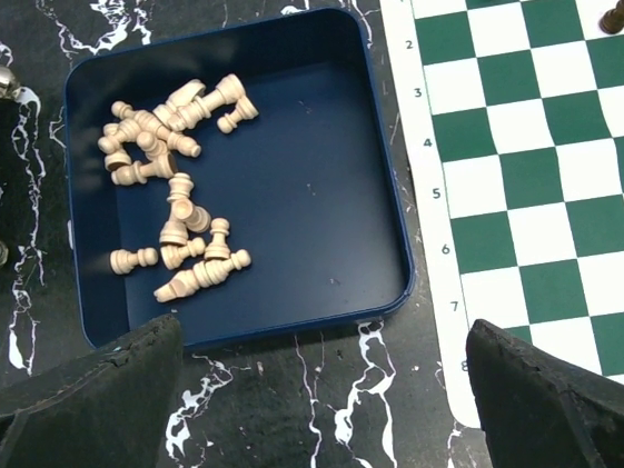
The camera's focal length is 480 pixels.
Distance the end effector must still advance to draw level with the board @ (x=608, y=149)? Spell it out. Seven inches
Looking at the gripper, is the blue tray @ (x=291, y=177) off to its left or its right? Left
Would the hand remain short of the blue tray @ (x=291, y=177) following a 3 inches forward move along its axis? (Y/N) Y
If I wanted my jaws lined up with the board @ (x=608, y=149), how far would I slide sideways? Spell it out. Right: seven inches
